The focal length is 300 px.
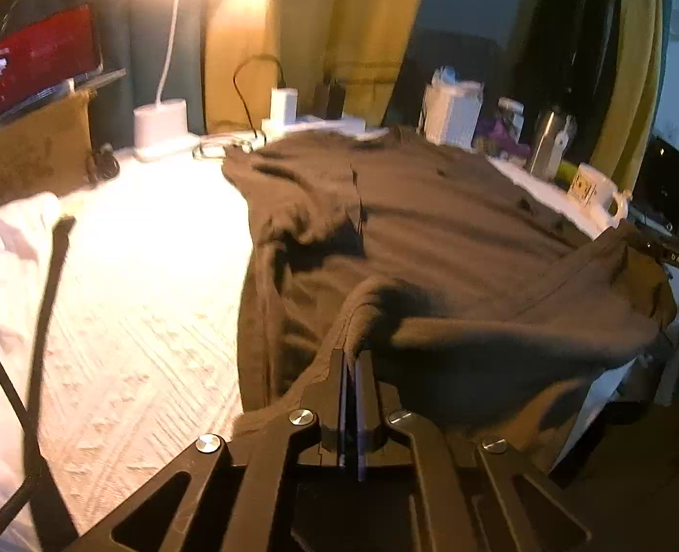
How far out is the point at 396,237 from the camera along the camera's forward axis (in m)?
0.266

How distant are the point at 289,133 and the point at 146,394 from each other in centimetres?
41.0

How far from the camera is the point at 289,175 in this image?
0.306 meters

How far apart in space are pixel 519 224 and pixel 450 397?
0.925ft

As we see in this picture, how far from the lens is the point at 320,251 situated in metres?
0.226

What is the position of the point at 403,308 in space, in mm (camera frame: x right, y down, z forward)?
(32, 16, 149)

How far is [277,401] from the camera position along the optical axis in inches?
5.18

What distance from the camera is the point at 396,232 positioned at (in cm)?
27.4

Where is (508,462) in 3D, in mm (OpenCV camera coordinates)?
(41, 46, 54)

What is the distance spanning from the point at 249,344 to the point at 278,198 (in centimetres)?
15.5

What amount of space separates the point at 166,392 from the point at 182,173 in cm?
28.7

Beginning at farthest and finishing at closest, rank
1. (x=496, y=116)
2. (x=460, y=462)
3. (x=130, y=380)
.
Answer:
(x=496, y=116)
(x=130, y=380)
(x=460, y=462)

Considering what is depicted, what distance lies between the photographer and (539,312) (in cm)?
21.3

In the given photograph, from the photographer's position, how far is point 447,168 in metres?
0.429

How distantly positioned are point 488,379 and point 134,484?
199 millimetres

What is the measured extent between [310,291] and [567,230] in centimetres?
37.7

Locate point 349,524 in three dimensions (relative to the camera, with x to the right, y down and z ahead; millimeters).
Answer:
(3, 108, 97)

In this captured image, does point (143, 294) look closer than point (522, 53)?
Yes

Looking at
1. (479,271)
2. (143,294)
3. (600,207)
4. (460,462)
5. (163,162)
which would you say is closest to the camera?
(460,462)

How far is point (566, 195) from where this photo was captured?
47.9 centimetres

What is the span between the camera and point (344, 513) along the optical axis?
3.93 inches

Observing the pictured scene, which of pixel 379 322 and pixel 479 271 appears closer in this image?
pixel 379 322

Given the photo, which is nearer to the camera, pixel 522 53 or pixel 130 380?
pixel 130 380
